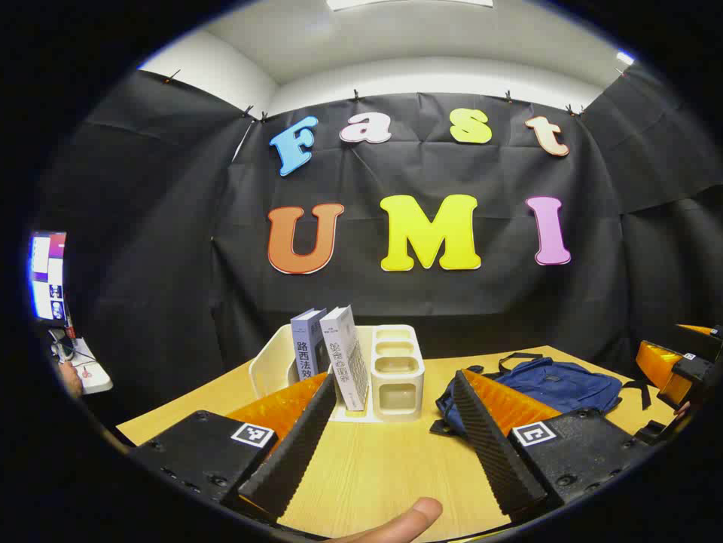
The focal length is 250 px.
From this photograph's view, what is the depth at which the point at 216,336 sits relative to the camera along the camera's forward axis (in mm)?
840

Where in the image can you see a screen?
[47, 275]

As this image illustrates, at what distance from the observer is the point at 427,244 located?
2.555 feet

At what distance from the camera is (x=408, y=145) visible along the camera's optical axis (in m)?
0.816

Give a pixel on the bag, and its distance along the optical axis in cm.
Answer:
(560,385), 29.9 cm

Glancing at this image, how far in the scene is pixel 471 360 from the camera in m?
0.693

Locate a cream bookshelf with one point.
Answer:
(395,369)

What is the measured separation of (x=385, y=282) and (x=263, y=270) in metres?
0.461

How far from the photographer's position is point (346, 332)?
0.480 m

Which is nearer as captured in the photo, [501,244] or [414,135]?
[501,244]

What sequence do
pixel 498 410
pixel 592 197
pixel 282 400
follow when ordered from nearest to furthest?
pixel 498 410
pixel 282 400
pixel 592 197

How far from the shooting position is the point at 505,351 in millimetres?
718

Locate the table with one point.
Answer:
(386, 467)

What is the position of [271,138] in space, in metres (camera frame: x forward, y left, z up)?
(0.944, 0.474, 0.731)

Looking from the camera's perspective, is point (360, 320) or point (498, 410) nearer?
point (498, 410)

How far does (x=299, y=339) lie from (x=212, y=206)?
0.843m

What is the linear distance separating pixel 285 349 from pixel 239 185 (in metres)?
0.812

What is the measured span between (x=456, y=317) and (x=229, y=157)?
126.4cm

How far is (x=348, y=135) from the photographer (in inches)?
34.30

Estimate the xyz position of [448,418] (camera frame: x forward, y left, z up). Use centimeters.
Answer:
(32.5, -14.1, -29.5)

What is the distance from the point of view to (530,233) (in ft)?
2.172
